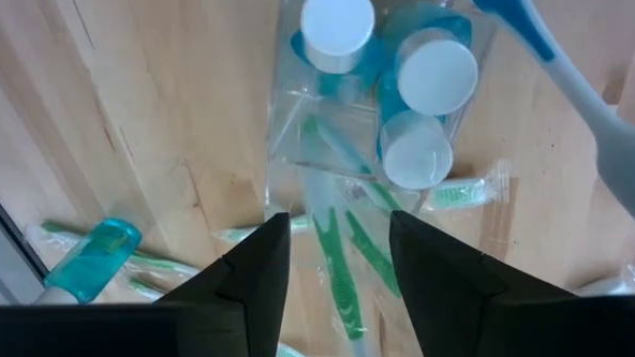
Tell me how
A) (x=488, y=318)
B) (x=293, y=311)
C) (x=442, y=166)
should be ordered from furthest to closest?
(x=293, y=311) > (x=442, y=166) > (x=488, y=318)

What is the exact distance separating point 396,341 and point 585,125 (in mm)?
228

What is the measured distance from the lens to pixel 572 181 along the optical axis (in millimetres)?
215

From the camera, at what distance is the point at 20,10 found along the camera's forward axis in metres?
0.203

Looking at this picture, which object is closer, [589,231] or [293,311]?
[589,231]

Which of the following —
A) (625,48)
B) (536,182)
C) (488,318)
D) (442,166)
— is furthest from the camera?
(536,182)

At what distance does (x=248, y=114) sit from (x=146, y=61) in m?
0.069

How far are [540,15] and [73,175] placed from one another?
324mm

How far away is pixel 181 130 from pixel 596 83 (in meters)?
0.244

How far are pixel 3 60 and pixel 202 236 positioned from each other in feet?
0.581

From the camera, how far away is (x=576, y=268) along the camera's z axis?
249 millimetres

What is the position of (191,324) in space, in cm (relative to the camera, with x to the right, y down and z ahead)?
(-1.5, 1.7, 4.1)

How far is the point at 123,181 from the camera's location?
262mm

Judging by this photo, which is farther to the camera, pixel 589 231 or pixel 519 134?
pixel 589 231

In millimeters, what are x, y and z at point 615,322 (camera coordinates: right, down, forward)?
(33, 16, 39)

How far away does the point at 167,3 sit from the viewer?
0.626 feet

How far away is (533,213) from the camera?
9.07 inches

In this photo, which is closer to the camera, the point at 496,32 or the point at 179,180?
the point at 496,32

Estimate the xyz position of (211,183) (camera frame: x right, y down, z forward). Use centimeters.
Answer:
(-7.7, 0.4, 25.2)

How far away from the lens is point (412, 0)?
0.573 feet

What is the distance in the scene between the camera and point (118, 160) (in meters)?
0.253

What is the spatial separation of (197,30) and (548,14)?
0.184 meters

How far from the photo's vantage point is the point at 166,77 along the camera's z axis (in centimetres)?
21.4
